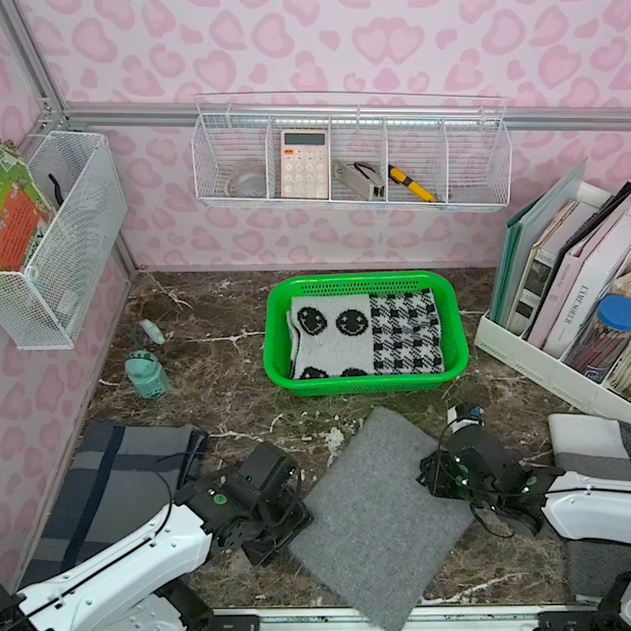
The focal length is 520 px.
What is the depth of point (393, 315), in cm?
106.6
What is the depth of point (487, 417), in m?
0.983
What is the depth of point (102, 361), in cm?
111.4
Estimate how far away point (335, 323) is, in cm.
106.2
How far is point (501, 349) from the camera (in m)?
1.041
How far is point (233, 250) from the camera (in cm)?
124.1
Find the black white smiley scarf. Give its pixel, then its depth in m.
(398, 332), 1.049 m
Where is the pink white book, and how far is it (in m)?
(556, 326), 0.988 m
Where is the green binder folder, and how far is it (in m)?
(524, 230), 0.850 m
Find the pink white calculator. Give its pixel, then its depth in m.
(300, 178), 0.970 m
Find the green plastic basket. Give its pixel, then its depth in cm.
(454, 328), 101.9 cm
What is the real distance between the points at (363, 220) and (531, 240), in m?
0.409
